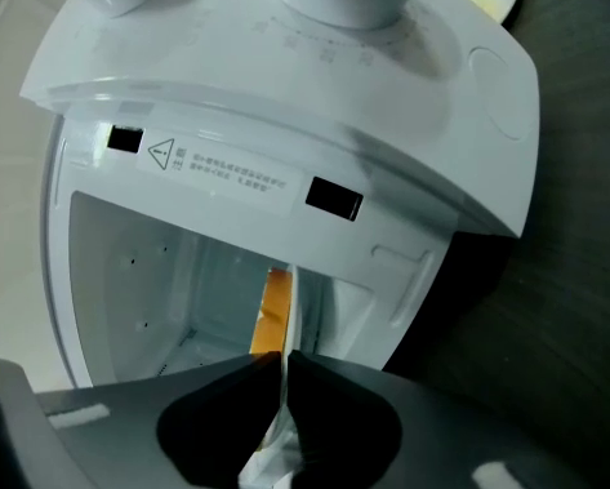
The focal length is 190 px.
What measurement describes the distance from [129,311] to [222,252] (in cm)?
18.7

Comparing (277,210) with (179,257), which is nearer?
(277,210)

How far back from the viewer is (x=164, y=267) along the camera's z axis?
9.25 inches

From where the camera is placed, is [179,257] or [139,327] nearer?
[139,327]

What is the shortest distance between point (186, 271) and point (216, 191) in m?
0.29

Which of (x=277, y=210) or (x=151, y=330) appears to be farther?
(x=151, y=330)

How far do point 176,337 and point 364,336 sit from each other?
358 millimetres

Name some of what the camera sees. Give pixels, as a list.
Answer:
- dark counter (602, 191)
- orange-yellow food (270, 310)

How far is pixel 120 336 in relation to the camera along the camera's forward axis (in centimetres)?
15.1

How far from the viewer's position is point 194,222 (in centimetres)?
7.7

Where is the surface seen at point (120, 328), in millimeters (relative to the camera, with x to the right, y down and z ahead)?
(-204, 91, 151)

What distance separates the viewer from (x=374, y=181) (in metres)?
0.07

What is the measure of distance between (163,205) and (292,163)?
0.196 ft

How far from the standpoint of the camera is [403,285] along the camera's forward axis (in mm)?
90

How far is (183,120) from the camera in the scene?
0.200 feet

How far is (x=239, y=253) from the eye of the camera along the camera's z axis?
342mm

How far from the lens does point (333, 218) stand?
0.08 meters

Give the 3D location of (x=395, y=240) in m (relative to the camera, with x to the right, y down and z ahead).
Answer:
(0.041, -0.002, 0.085)
